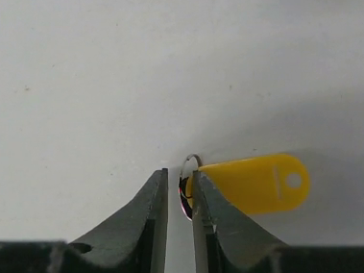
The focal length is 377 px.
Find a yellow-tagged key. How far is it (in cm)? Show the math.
Position in the image: (255, 184)
Edges: (252, 158), (259, 212)
Span in the image = sqrt((259 - 252)^2 + (212 - 158)^2) = 54 px
Physical span: about 2.2 cm
Depth = focal length * physical span / span in the image = 377 * 2.2 / 54 = 15.4 cm
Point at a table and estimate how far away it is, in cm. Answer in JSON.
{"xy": [16, 18], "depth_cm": 17.4}
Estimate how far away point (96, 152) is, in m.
0.165
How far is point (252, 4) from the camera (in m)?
0.160
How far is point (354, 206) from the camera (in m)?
0.150
